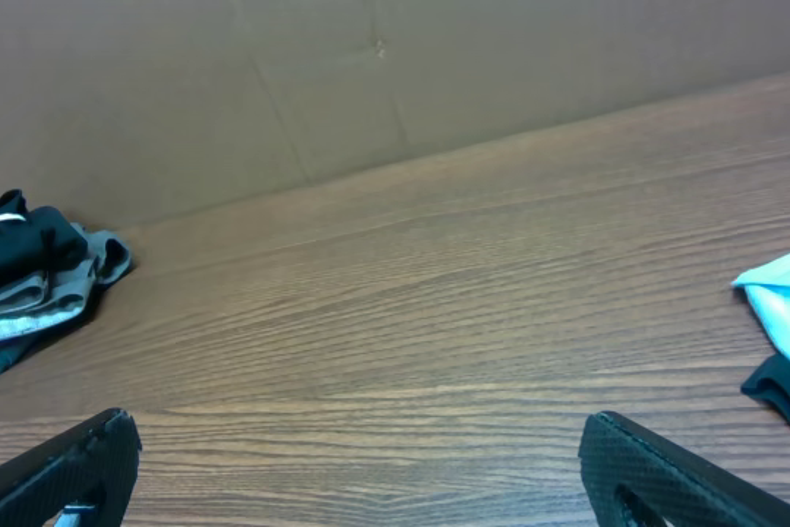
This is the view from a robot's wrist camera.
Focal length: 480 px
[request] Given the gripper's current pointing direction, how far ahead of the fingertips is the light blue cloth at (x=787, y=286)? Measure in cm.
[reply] 16.7 cm ahead.
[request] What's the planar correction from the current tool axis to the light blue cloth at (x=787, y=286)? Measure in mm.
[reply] Move 243 mm right and 52 mm down.
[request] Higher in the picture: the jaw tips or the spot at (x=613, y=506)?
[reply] In the picture, the jaw tips appear higher than the spot at (x=613, y=506).
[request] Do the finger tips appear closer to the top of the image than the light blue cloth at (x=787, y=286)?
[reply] No.
